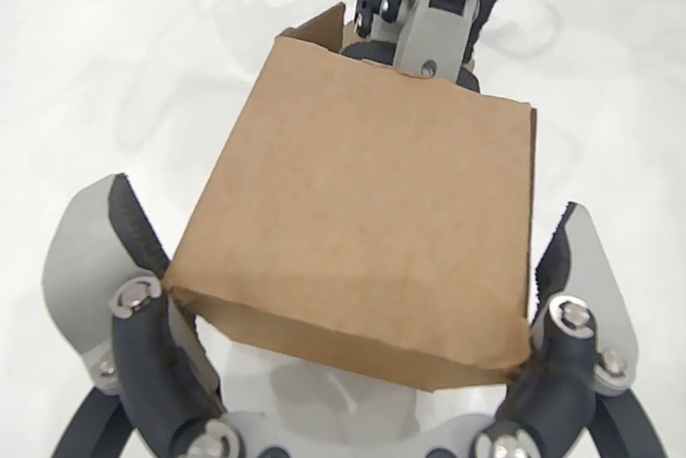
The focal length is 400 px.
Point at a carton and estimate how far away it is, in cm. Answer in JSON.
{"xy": [370, 216], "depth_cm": 9.3}
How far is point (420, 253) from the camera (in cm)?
9.0
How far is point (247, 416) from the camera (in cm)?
6.3
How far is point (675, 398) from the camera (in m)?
0.16
